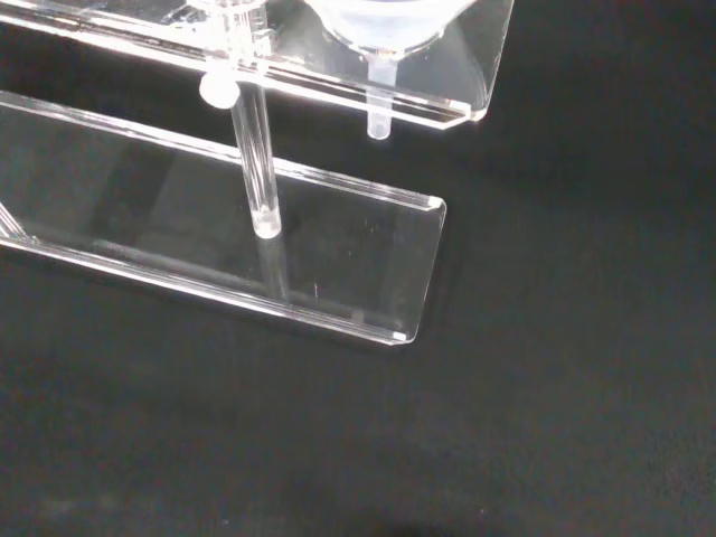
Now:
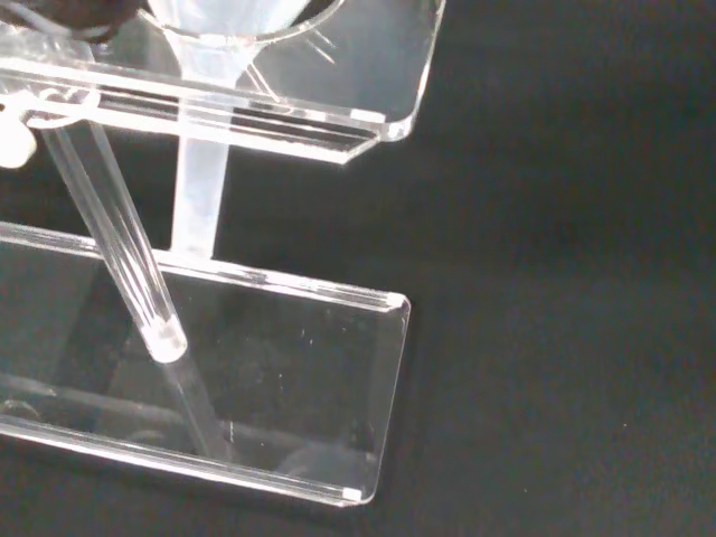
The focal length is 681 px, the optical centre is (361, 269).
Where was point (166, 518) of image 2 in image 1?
[270, 344]
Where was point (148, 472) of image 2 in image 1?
[256, 313]
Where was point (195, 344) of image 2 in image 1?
[288, 227]
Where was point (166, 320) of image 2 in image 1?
[271, 209]
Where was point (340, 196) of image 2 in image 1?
hidden
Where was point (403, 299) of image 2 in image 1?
[441, 201]
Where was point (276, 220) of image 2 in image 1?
[344, 132]
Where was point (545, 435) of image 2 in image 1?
[539, 306]
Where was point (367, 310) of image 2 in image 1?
[413, 208]
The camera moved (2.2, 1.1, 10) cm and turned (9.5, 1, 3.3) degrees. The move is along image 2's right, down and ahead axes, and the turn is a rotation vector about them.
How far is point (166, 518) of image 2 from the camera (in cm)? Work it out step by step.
Match in image 1: (270, 344)
Lens distortion: small
Without the rotation = (270, 344) rotated by (-9.5, -1, -3.3) degrees = (263, 468)
Shift in x = 263 - 166 = 97 px
Pixels from centre = 263 - 361 = -98 px
Depth = (focal length * move right - pixels from centre * move ahead) / shift = (681 * 2.2 - (-98) * 10) / 97 = (1498.2 - (-980)) / 97 = 2478.2 / 97 = 25.5 cm
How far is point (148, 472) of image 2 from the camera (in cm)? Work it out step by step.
Match in image 1: (256, 313)
Lens distortion: small
Without the rotation = (256, 313) rotated by (-9.5, -1, -3.3) degrees = (247, 436)
Shift in x = 247 - 148 = 99 px
Pixels from centre = 247 - 361 = -114 px
Depth = (focal length * move right - pixels from centre * move ahead) / shift = (681 * 2.2 - (-114) * 10) / 99 = (1498.2 - (-1140)) / 99 = 2638.2 / 99 = 26.6 cm
